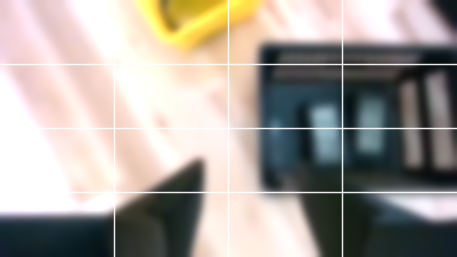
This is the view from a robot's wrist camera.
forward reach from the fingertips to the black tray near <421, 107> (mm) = 103
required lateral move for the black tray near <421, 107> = right
